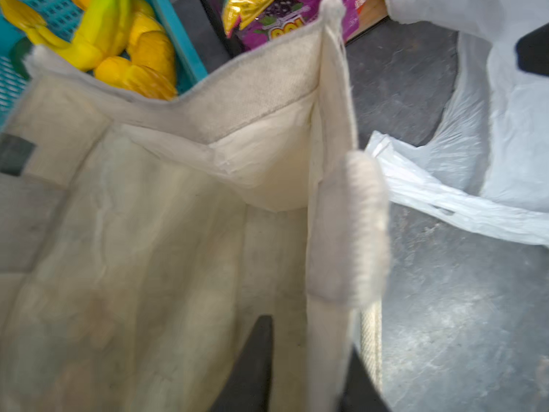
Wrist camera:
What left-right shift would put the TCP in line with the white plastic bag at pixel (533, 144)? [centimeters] From here, 29.1 cm right.
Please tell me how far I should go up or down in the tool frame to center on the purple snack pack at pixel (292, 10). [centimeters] Go 13.6 cm up.
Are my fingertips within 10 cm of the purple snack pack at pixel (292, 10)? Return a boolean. False
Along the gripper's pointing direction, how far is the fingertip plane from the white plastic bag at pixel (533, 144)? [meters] About 0.220 m, forward only.
